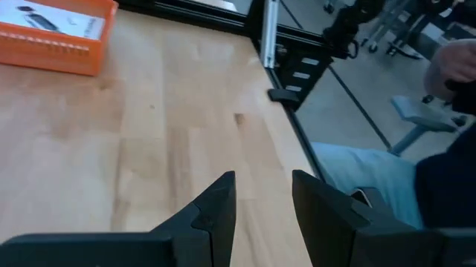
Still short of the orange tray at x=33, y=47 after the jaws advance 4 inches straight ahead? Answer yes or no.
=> yes
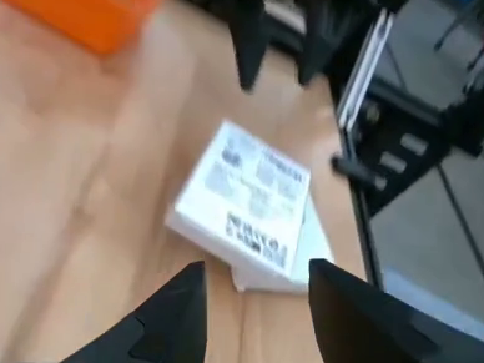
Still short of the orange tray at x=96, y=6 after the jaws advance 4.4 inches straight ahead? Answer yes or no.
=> yes
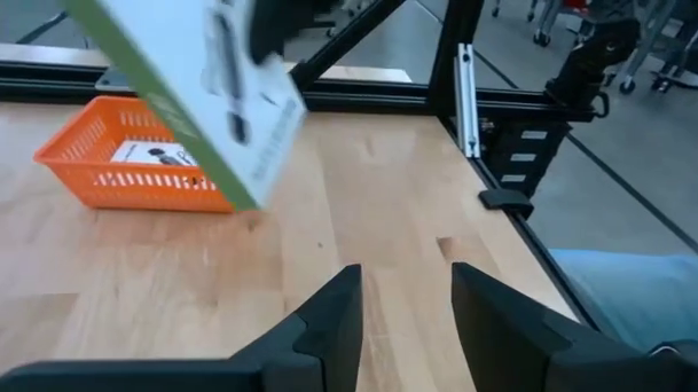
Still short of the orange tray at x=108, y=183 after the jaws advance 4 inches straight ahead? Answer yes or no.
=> yes
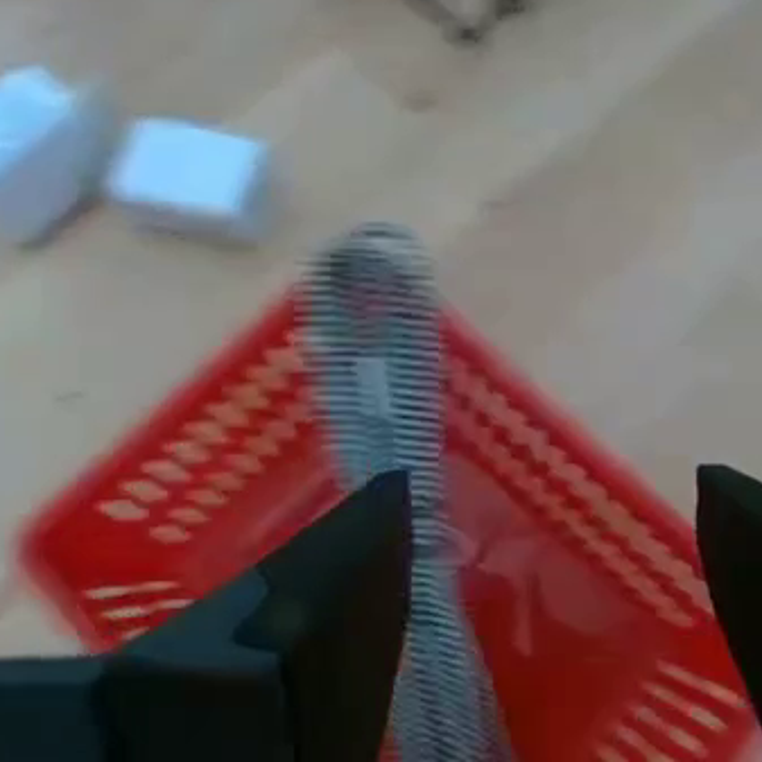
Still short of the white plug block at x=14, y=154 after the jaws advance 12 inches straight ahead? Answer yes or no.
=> no
